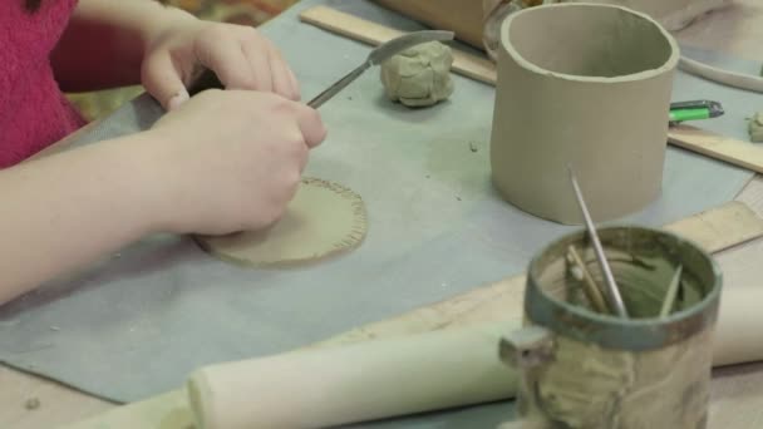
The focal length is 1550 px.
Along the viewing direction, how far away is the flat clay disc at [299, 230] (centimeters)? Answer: around 86.0 cm
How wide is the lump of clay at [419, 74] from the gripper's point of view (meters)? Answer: around 0.046 m
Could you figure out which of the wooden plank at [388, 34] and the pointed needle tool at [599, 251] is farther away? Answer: the wooden plank
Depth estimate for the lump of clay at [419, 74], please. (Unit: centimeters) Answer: around 96.7 cm
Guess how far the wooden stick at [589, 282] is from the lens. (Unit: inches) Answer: around 26.6 in
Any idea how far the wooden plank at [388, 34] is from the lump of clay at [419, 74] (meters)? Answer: around 0.120 m
